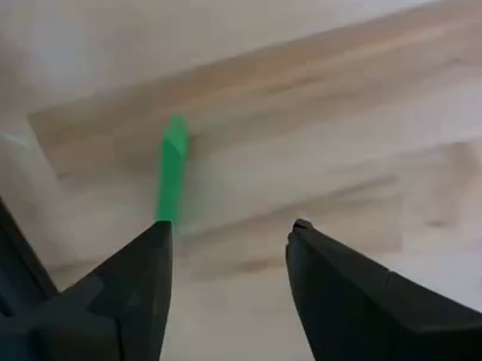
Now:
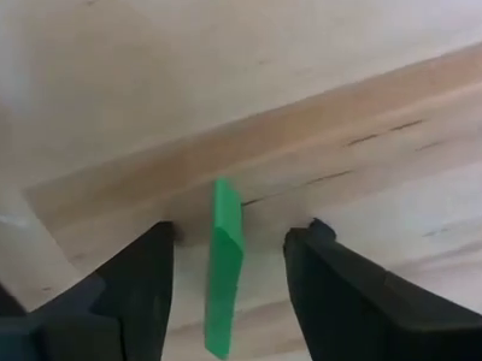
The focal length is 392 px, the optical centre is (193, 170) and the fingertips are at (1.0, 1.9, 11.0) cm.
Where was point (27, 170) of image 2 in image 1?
[32, 98]
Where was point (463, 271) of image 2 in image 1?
[352, 209]
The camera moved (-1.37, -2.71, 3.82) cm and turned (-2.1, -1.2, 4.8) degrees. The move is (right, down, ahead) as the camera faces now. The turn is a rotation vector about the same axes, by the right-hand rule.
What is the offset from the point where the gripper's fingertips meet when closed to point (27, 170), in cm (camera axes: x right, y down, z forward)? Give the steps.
Same point in image 1: (32, 98)
Lens distortion: small
Corrected for the turn = (32, 98) rotated by (2.1, 1.2, -4.8) degrees = (34, 97)
Shift in y = 97 - 170 = -73 px
Pixels from centre = 97 - 170 = -73 px
Depth = (focal length * move down - pixels from centre * move ahead) / shift = (392 * (-2.71) - (-73) * 3.82) / (-73) = (-1062.32 - (-278.86)) / (-73) = -783.46 / (-73) = 10.7 cm
Right of the camera = (x - centre x) * depth / focal length = (27 - 193) * 10.7 / 392 = -4.5 cm
Down from the camera = (y - centre y) * depth / focal length = (170 - 170) * 10.7 / 392 = 0.0 cm
Offset = (right, down, depth) - fingertips = (-4.5, 0.0, 10.7) - (1.0, 1.9, 11.0) = (-5.5, -1.9, -0.3) cm
Would the fingertips close on that exact spot? no
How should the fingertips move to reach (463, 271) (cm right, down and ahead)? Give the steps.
Same point in image 1: (352, 209)
Lens distortion: small
Corrected for the turn = (352, 209) rotated by (2.1, 1.2, -4.8) degrees = (363, 181)
Shift in x = 363 - 463 = -100 px
Pixels from centre = 363 - 193 = 170 px
Depth = (focal length * move right - pixels from centre * move ahead) / shift = (392 * (-1.37) - 170 * 3.82) / (-100) = (-537.04 - 649.4) / (-100) = -1186.44 / (-100) = 11.9 cm
Right of the camera = (x - centre x) * depth / focal length = (463 - 193) * 11.9 / 392 = 8.2 cm
Down from the camera = (y - centre y) * depth / focal length = (271 - 170) * 11.9 / 392 = 3.1 cm
Offset = (right, down, depth) - fingertips = (8.2, 3.1, 11.9) - (1.0, 1.9, 11.0) = (7.2, 1.2, 0.9) cm
Would the fingertips close on that exact spot? no
